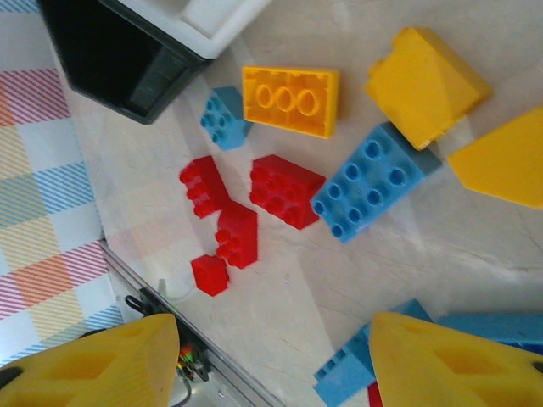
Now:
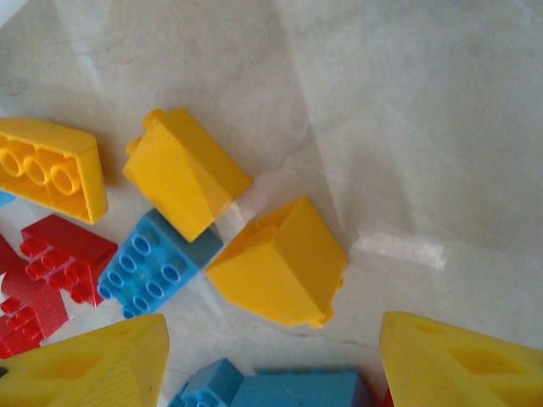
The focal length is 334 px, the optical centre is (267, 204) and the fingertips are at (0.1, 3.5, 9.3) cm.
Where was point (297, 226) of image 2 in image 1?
out of view
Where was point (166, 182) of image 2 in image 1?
[407, 90]
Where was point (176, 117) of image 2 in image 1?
[424, 31]
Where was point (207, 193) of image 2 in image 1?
[450, 95]
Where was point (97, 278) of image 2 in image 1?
[309, 200]
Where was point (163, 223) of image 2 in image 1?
[394, 132]
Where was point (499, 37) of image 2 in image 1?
out of view
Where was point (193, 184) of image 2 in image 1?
[437, 87]
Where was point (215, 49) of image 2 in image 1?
out of view
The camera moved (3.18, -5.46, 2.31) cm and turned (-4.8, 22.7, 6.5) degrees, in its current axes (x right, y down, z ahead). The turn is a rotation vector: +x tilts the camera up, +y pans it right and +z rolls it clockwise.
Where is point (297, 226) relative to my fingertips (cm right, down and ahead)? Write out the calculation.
In image 1: out of view, so can't triangulate
Estimated depth ≈ 10.6 cm
Right of the camera = (x - centre x) * depth / focal length = (297 - 267) * 10.6 / 334 = 1.0 cm
Down from the camera = (y - centre y) * depth / focal length = (226 - 204) * 10.6 / 334 = 0.7 cm
From the fingertips = (right, down, depth) - fingertips = (1.0, 0.7, 10.6) - (0.1, 3.5, 9.3) = (0.9, -2.8, 1.3) cm
Between the fingers? no
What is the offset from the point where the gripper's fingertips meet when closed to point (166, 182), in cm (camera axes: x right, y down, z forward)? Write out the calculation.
In image 1: (407, 90)
Lens distortion: small
With the camera's turn undone = (407, 90) rotated by (4.8, -22.7, -6.5) degrees = (255, 60)
Shift in y = 60 - 182 = -122 px
Pixels from centre = 60 - 204 = -144 px
Depth = (focal length * move down - pixels from centre * move ahead) / shift = (334 * (-5.46) - (-144) * 2.31) / (-122) = (-1823.64 - (-332.64)) / (-122) = -1491 / (-122) = 12.2 cm
Right of the camera = (x - centre x) * depth / focal length = (166 - 267) * 12.2 / 334 = -3.7 cm
Down from the camera = (y - centre y) * depth / focal length = (182 - 204) * 12.2 / 334 = -0.8 cm
From the fingertips = (right, down, depth) - fingertips = (-3.7, -0.8, 12.2) - (0.1, 3.5, 9.3) = (-3.8, -4.3, 2.9) cm
Between the fingers? no
